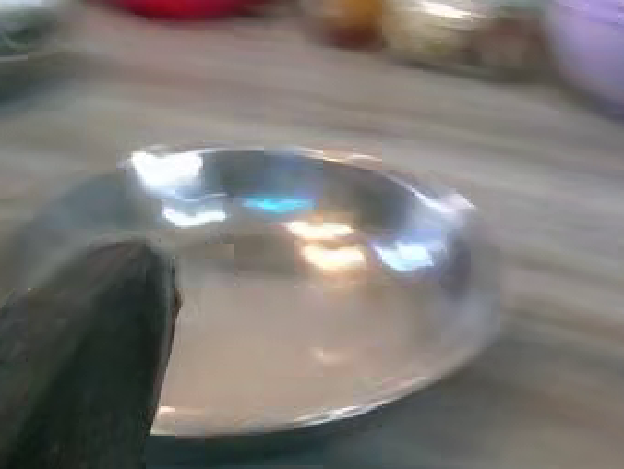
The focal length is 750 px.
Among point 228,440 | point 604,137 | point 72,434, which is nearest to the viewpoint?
point 72,434

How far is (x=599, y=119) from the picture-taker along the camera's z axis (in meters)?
0.442

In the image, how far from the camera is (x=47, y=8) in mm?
446

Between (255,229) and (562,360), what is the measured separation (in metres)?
0.119

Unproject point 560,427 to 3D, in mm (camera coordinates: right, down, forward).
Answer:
(72, 56, 214)

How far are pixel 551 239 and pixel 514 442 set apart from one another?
0.125m

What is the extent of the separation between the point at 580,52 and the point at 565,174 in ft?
0.341

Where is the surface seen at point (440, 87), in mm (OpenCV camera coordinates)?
(83, -95, 486)

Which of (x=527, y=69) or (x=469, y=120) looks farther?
(x=527, y=69)

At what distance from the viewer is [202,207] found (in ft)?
0.935

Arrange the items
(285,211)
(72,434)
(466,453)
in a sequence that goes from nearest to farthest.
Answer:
(72,434)
(466,453)
(285,211)

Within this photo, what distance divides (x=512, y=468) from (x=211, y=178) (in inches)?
6.04

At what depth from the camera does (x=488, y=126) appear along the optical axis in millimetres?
427

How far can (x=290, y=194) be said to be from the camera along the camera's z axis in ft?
0.950

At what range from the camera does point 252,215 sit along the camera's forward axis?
0.286m

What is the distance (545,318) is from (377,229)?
0.068m

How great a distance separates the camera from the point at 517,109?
1.492 feet

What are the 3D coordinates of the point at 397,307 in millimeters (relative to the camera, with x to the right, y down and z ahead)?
(29, 24, 249)

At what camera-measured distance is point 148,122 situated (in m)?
0.420

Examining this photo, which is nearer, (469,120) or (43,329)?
(43,329)

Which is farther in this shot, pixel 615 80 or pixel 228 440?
pixel 615 80

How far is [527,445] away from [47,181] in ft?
0.797

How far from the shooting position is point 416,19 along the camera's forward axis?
0.499 meters
